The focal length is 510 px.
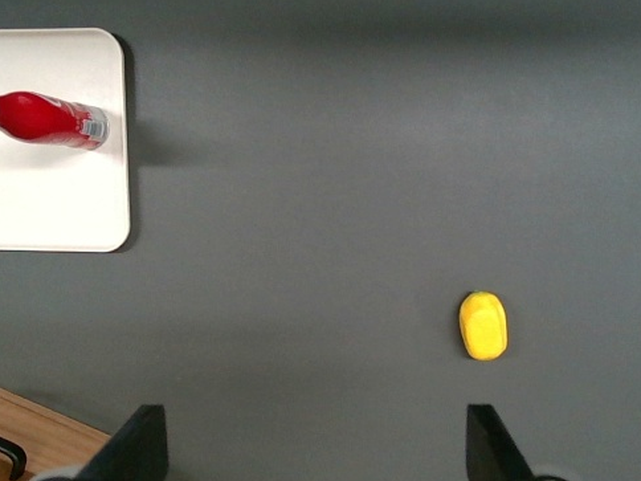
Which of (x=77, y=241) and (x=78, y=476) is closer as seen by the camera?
(x=78, y=476)

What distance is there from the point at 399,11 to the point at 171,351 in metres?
0.494

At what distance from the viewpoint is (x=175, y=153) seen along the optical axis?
0.622 m

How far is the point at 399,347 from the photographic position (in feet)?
2.031

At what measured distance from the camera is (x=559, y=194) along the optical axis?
577 mm

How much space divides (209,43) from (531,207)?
0.422 metres

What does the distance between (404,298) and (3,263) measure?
51.0 centimetres

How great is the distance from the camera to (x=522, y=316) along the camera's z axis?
1.961 ft

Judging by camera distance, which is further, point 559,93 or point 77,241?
point 77,241

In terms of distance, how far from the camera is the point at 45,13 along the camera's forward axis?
0.620 metres

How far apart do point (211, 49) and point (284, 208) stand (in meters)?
0.205

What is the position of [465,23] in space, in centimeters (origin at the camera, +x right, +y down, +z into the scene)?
(16.4, -24.6, 56.7)

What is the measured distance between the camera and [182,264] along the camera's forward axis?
0.637m

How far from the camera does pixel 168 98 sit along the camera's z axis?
615mm

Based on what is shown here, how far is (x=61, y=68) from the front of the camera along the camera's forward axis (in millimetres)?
625

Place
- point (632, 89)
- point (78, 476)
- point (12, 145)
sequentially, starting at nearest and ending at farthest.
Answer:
point (78, 476), point (632, 89), point (12, 145)

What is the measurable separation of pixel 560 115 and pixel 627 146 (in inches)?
3.27

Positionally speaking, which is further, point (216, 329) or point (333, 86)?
point (216, 329)

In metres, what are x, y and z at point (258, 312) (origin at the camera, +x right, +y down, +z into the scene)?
(-0.075, 0.088, 0.634)

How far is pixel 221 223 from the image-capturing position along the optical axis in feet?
2.052

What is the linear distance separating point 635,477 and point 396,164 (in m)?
0.483

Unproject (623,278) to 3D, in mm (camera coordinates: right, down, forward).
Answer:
(355, 45, 580)

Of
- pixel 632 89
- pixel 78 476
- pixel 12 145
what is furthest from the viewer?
pixel 12 145
